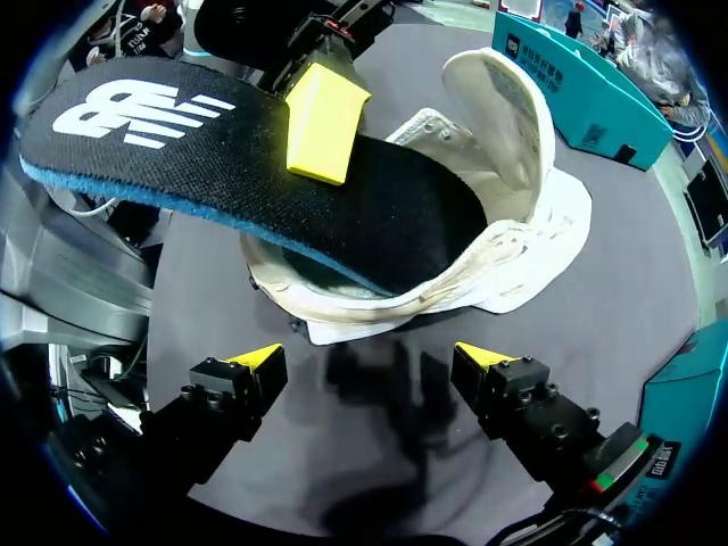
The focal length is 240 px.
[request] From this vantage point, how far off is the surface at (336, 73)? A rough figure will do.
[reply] 6 centimeters
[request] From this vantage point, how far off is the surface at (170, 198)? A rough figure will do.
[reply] 4 centimeters
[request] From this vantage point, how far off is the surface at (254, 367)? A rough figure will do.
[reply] 8 centimeters
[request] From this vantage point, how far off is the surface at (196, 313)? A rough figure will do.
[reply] 21 centimeters
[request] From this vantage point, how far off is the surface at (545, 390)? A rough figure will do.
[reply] 6 centimeters
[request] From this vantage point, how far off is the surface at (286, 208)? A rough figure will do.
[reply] 6 centimeters
